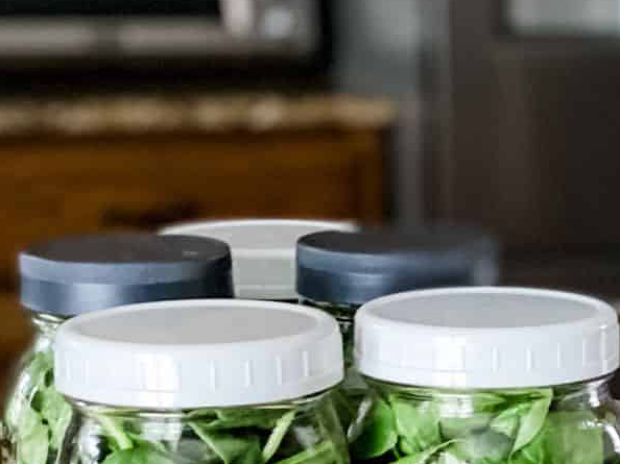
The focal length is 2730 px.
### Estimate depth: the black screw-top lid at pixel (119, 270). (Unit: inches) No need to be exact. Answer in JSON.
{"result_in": 40}

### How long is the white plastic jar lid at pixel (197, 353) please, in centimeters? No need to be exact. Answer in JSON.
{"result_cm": 10}

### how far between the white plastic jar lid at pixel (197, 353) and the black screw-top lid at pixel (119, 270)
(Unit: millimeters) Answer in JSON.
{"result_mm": 124}

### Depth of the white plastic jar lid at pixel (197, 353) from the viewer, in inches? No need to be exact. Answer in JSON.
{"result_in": 35}

